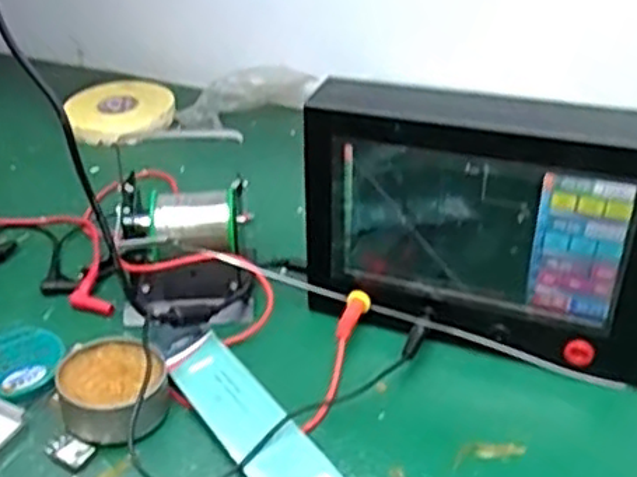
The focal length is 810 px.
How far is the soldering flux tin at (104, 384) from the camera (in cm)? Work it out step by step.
Endpoints: (55, 389), (169, 389)
Actual size ~ 6.8 cm
Size in pixels = 169 - 55 = 114 px
Depth = focal length * actual size / size in pixels = 810 * 6.8 / 114 = 48.3 cm
